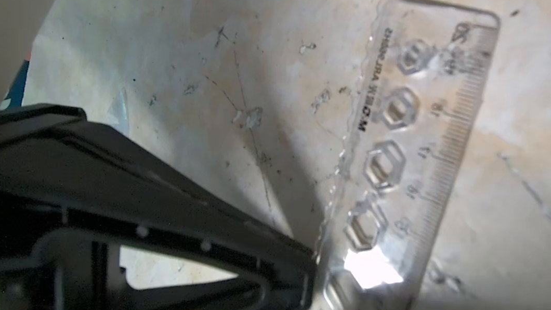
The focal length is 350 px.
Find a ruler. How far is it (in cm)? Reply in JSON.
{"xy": [433, 41], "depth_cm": 8.8}
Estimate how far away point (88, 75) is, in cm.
25.0
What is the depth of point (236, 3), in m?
0.141
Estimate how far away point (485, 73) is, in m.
0.080
